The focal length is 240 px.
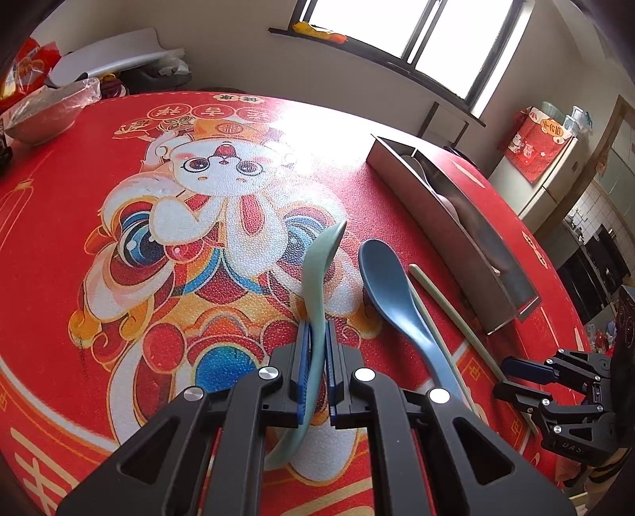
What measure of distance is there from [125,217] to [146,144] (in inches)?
5.08

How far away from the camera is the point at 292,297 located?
146 mm

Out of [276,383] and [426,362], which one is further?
[426,362]

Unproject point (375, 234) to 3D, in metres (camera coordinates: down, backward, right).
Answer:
(-0.026, -0.212, 0.053)

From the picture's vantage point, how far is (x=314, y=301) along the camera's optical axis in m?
0.12

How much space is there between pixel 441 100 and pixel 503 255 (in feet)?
4.78

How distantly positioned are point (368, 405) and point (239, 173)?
0.21 m

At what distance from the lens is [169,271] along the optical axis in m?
0.13

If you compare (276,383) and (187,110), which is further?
(187,110)

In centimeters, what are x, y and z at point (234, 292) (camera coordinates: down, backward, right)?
(1.6, -13.6, -4.7)

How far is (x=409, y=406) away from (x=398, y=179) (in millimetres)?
255

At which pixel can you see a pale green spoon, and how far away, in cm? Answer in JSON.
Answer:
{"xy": [322, 262], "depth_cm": 13.9}

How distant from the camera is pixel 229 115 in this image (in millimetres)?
301

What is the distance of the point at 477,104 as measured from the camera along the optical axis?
1.22 meters

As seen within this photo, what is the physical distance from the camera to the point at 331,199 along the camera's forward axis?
0.738ft

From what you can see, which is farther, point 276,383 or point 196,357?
point 196,357

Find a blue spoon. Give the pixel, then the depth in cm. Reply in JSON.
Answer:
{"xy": [391, 290], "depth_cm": 15.8}

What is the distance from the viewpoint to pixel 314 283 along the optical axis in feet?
0.43

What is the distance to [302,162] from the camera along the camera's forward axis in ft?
0.84
